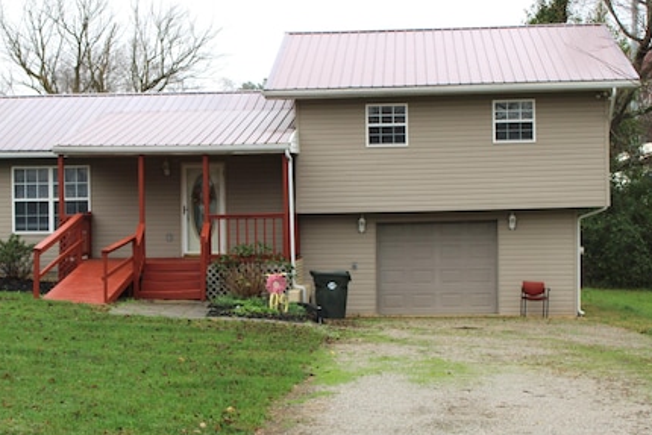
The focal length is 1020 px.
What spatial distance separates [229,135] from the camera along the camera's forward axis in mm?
19572

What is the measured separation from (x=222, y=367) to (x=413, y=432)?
136 inches

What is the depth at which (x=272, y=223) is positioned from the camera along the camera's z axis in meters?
20.3

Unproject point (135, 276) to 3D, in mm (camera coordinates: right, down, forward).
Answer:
(-3548, 1102, 18791)

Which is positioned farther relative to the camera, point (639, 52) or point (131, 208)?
point (639, 52)

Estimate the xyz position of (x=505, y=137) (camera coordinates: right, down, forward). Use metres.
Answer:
(3.59, -1.61, 20.51)

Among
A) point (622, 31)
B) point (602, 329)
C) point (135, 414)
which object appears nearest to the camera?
point (135, 414)

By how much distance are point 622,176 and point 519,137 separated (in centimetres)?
1305

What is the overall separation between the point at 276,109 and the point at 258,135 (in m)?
2.59

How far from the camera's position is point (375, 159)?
20.5m

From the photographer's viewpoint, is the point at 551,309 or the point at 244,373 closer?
the point at 244,373

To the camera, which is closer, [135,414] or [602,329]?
[135,414]

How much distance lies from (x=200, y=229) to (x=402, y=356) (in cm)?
838

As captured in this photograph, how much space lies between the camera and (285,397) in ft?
33.4

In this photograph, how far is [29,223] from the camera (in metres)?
21.4

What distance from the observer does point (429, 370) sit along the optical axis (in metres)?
12.3

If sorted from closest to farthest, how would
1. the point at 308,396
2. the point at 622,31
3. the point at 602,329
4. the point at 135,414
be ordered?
1. the point at 135,414
2. the point at 308,396
3. the point at 602,329
4. the point at 622,31

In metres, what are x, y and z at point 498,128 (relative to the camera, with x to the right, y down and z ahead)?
(3.44, -1.79, 20.56)

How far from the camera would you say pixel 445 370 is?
12.4 metres

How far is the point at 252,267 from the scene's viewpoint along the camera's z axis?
1848cm

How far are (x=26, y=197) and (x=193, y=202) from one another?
11.9ft

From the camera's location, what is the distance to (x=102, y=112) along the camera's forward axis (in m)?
23.4

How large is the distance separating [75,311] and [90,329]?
6.44 ft
